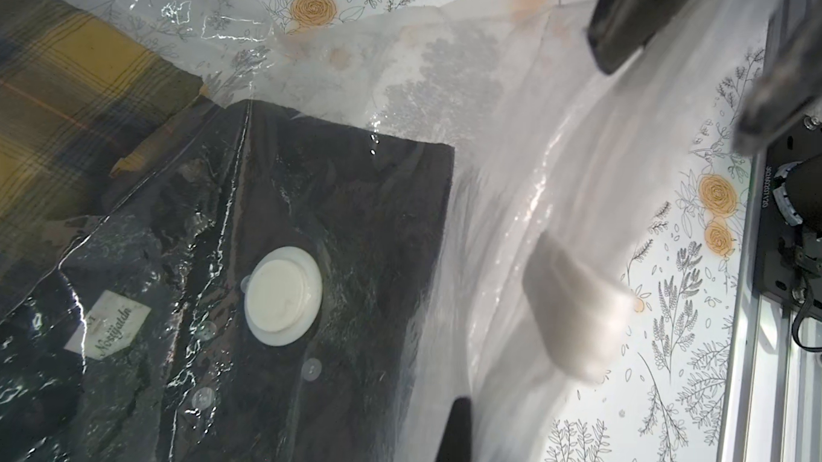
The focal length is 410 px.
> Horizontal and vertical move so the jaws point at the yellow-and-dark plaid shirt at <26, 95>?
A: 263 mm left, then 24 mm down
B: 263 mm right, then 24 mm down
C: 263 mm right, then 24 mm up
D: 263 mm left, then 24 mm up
D: 263 mm left, then 24 mm up
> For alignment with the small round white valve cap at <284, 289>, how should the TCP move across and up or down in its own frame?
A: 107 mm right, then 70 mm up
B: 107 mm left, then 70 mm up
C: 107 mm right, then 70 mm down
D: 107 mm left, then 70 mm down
D: 107 mm left, then 70 mm down
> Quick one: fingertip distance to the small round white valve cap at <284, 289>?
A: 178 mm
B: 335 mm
A: 178 mm
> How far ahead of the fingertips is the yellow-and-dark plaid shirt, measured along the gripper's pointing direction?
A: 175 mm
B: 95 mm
A: 175 mm
